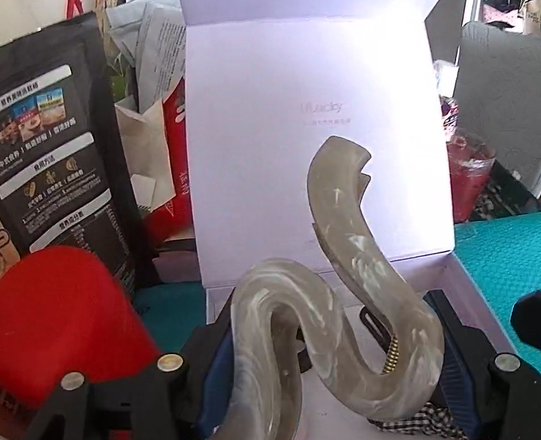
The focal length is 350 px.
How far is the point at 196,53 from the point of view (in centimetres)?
26.4

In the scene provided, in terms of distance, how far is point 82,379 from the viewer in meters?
0.07

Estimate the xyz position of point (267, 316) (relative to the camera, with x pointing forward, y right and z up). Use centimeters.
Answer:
(9.2, -0.1, -2.6)

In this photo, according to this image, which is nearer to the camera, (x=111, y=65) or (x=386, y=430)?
(x=386, y=430)

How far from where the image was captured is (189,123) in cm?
26.6

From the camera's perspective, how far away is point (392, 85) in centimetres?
27.0

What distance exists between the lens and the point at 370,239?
96 millimetres

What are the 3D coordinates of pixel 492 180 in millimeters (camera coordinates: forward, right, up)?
(468, 347, 61)

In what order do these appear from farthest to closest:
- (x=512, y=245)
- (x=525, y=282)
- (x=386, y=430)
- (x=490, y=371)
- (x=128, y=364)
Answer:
(x=512, y=245)
(x=525, y=282)
(x=386, y=430)
(x=128, y=364)
(x=490, y=371)

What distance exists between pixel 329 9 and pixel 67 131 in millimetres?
230

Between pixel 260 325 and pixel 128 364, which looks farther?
pixel 128 364

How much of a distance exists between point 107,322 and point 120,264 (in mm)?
134

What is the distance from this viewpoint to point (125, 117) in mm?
326

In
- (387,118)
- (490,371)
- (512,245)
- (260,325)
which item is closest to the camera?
(490,371)

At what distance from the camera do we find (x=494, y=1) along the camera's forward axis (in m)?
1.28

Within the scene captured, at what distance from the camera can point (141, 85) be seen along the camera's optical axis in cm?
44.2

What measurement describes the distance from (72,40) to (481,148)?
415 millimetres

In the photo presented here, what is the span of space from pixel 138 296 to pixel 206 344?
0.28 m

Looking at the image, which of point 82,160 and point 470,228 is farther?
point 470,228

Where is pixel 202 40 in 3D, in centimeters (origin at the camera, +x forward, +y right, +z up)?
(26.3, -6.3, 14.9)

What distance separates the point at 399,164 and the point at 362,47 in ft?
0.35

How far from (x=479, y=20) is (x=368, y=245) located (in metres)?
1.98

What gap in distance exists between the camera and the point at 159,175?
0.31 m
